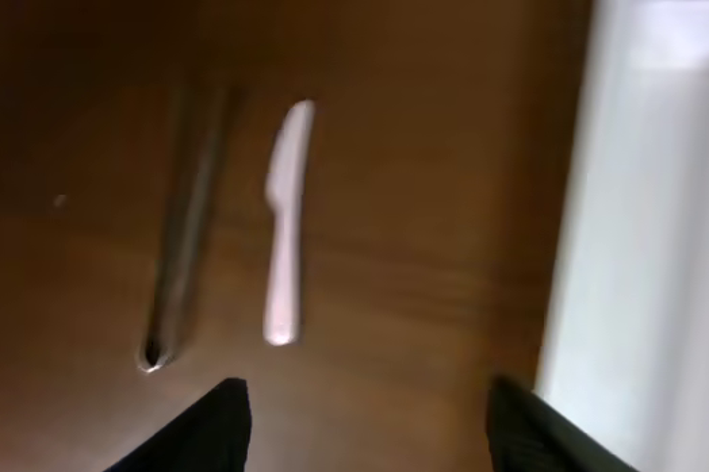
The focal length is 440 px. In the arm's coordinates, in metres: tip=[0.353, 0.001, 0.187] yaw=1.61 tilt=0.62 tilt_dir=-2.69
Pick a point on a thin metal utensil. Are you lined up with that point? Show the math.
Thin metal utensil: pixel (203, 99)
Spot straight below the gripper: (453, 327)
Gap right in the image ≈ -0.195 m
Gap up in the image ≈ 0.174 m
Image right, in the arm's axes = (cos(yaw), sin(yaw)) = (cos(1.61), sin(1.61)) = (-0.039, 0.999)
Image up, in the arm's axes = (-sin(yaw), cos(yaw)) = (-0.999, -0.039)
Move = gap right · image right + gap up · image up = -0.195 · (-0.039, 0.999) + 0.174 · (-0.999, -0.039) = (-0.166, -0.202) m
New position = tip + move = (0.353, 0.001) + (-0.166, -0.202) = (0.187, -0.201) m
Length of the move = √((-0.166)² + (-0.202)²) = 0.261 m
Lined up (within 0.02 m)? 0.261 ≥ 0.02, so no
